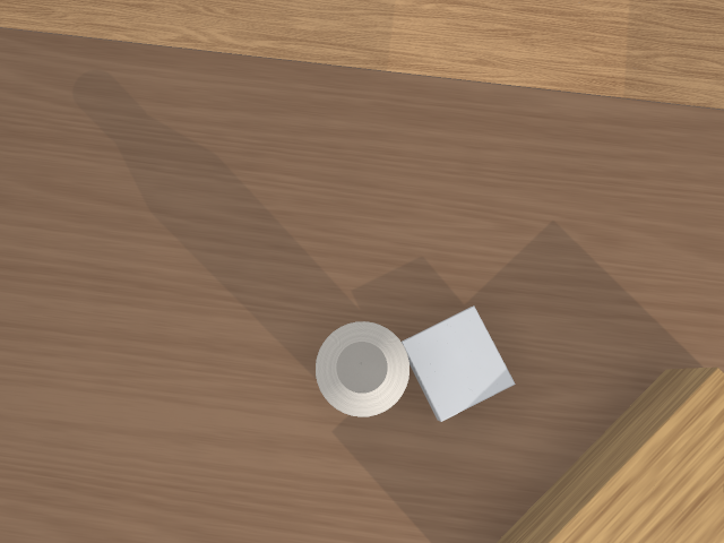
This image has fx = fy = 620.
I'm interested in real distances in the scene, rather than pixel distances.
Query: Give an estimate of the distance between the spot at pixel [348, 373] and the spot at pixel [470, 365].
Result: 134mm.
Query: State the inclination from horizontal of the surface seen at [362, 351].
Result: 0°.
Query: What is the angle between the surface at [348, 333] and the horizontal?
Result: 55°.
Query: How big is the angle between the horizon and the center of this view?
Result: 80°.
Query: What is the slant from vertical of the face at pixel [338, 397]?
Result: 34°.
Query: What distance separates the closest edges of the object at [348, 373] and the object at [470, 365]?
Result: 4mm.
